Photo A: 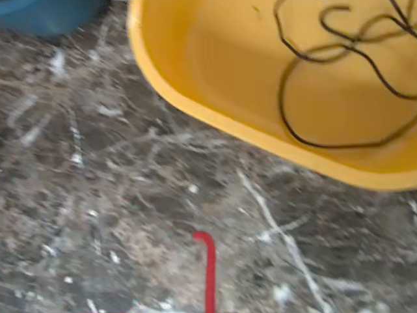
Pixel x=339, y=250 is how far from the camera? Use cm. The camera is 23.3 cm from pixel x=339, y=250.
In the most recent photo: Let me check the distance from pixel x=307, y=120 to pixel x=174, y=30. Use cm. I'd say 8.6 cm.
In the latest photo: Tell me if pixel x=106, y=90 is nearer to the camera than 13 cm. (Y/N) N.
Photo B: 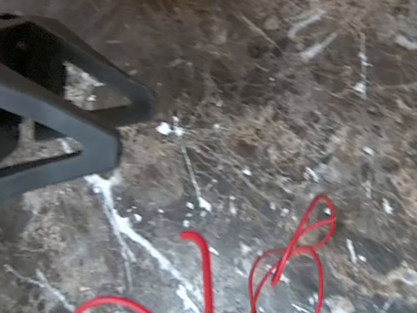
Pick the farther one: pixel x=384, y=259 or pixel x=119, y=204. Pixel x=119, y=204 is the farther one.
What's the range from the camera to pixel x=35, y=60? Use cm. Its depth is about 23.7 cm.
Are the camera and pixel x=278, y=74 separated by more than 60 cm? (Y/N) N.
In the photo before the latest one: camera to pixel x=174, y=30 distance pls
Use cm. Around 23.0 cm.
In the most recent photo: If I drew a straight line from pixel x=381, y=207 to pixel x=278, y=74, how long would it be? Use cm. My estimate is 8.9 cm.
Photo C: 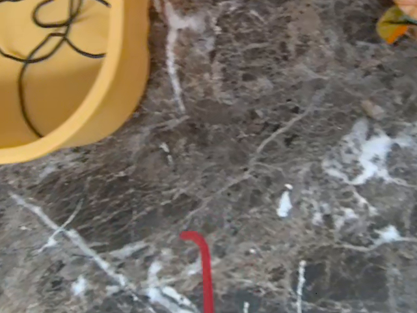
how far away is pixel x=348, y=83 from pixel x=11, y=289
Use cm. About 20.3 cm, straight-line.
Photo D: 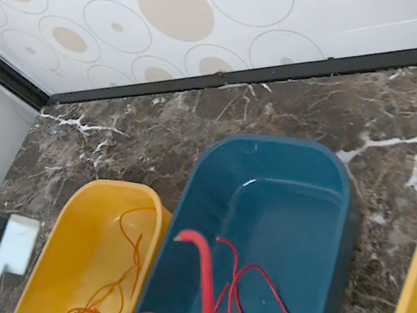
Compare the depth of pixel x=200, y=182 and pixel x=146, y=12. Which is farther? My answer is pixel x=146, y=12.
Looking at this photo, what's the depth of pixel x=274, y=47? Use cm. 54.3 cm from the camera.
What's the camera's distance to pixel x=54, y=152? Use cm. It's about 73.1 cm away.
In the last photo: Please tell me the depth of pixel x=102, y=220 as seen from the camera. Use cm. 56.0 cm, roughly.
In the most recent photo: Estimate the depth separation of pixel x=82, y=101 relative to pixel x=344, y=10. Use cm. Close to 33.6 cm.
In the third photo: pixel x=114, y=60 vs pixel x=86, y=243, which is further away My answer is pixel x=86, y=243.
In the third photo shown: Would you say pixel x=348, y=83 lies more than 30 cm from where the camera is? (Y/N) N.
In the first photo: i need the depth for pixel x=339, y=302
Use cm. 23.1 cm or so.
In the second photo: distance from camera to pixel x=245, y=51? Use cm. Roughly 26.8 cm.
